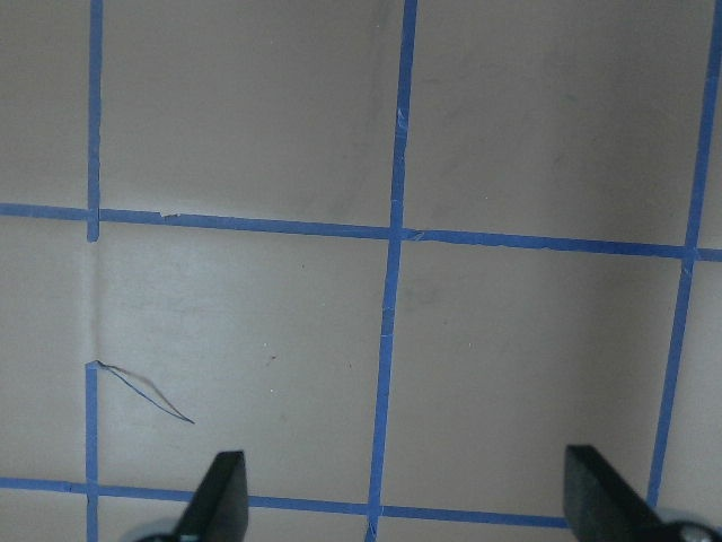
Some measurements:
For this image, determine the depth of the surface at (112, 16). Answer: 40.7 cm.
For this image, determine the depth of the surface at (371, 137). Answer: 41.5 cm.
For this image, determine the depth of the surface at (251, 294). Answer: 43.2 cm.
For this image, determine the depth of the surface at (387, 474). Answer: 45.0 cm.
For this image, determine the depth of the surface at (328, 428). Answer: 44.6 cm.
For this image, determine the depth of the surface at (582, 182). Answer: 41.7 cm.
